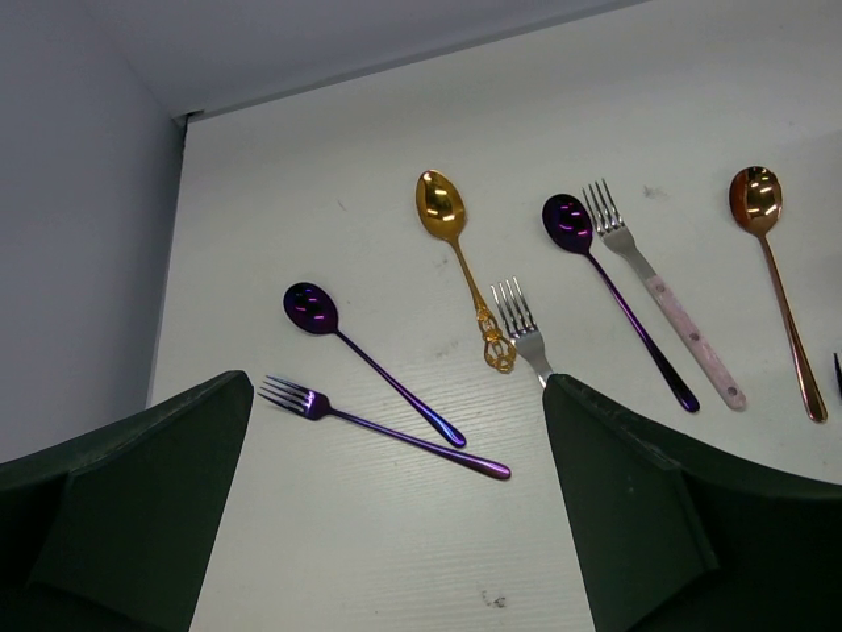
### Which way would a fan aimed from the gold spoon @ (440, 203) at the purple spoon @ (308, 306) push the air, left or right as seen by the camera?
Left.

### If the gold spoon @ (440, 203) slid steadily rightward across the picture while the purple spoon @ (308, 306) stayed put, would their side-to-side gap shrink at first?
No.

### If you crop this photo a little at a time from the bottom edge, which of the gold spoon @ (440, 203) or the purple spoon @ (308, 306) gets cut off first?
The purple spoon.

